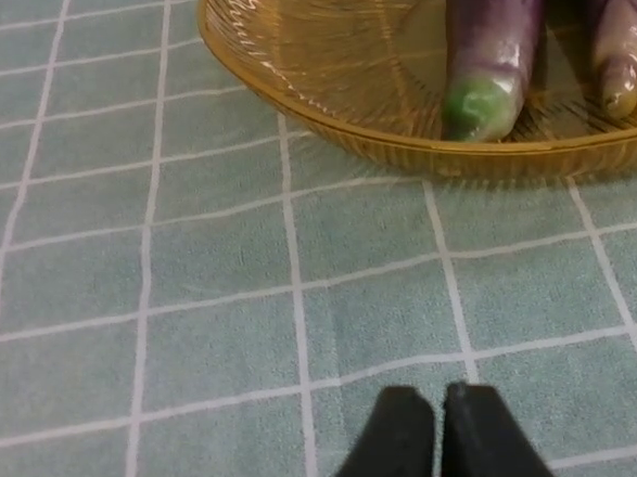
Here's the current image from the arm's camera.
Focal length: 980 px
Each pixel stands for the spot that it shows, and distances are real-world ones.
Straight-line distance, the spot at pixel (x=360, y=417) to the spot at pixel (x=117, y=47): 22.9 cm.
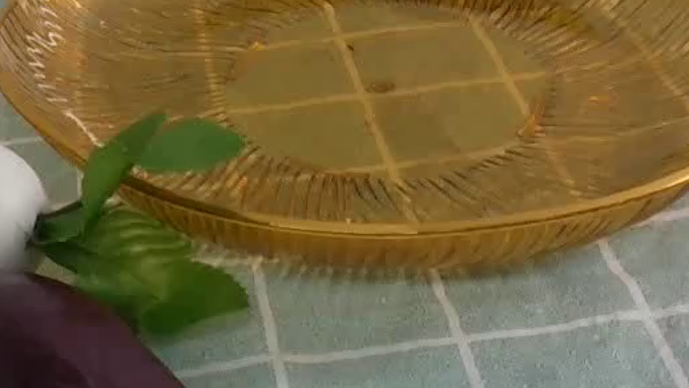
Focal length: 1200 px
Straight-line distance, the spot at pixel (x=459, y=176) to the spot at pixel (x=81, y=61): 13.2 cm.
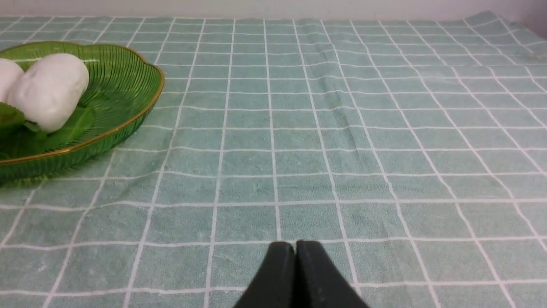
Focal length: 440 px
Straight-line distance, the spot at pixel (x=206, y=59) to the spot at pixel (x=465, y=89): 32.8 cm.
